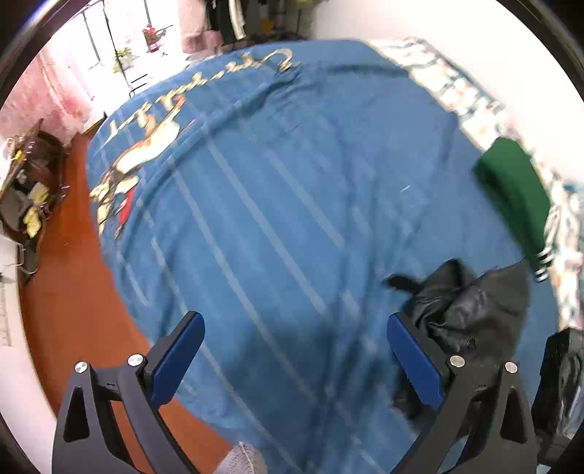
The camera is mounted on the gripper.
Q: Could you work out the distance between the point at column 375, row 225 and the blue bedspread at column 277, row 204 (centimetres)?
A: 12.5 centimetres
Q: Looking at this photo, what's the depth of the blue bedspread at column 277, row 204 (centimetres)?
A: 26.5 centimetres
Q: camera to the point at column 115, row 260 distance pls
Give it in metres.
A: 0.228 metres
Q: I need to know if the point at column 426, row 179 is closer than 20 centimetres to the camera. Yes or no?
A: No
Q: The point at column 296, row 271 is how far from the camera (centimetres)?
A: 24.4 centimetres
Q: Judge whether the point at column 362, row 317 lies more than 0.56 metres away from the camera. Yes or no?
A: No
